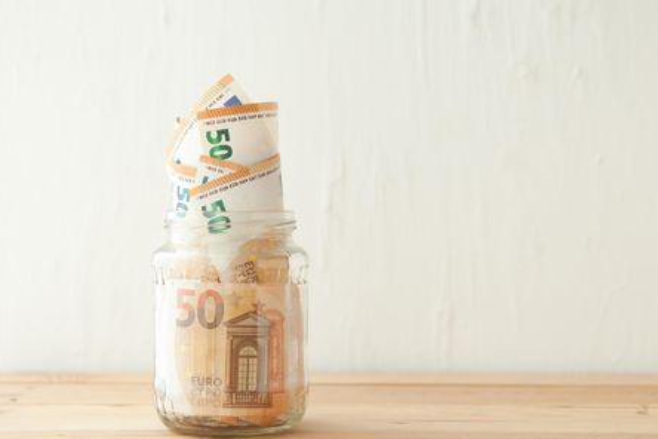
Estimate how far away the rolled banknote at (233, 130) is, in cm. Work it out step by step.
Opposite edges: (198, 132), (278, 132)
Physical size: about 4.4 cm
Apparent size = 278 - 198 = 80 px
Focal length: about 1770 px
Depth = focal length * physical size / apparent size = 1770 * 4.4 / 80 = 97.4 cm
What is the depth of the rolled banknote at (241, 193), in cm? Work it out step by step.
Opposite edges: (187, 210), (282, 188)
Physical size: about 5.3 cm
Apparent size = sqrt((282 - 187)^2 + (210 - 188)^2) = 98 px
Depth = focal length * physical size / apparent size = 1770 * 5.3 / 98 = 95.7 cm
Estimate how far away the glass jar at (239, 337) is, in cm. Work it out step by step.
Opposite edges: (230, 213), (230, 435)
Physical size: about 12.2 cm
Apparent size = 435 - 213 = 222 px
Depth = focal length * physical size / apparent size = 1770 * 12.2 / 222 = 97.3 cm
